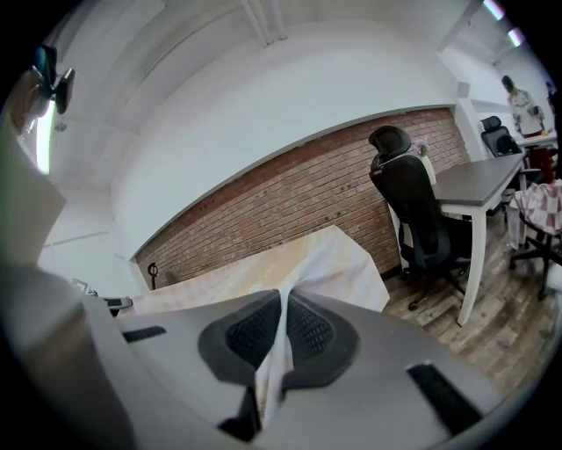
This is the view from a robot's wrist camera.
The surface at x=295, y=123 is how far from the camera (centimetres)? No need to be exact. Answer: Approximately 87 centimetres.
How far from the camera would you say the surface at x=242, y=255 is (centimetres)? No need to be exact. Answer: Roughly 126 centimetres.
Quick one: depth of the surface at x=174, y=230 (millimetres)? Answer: Roughly 1403 millimetres.
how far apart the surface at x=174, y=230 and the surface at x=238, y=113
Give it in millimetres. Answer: About 1516 millimetres apart.
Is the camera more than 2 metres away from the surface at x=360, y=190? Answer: Nope
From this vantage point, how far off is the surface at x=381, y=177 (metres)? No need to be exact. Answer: Looks like 0.64 metres.
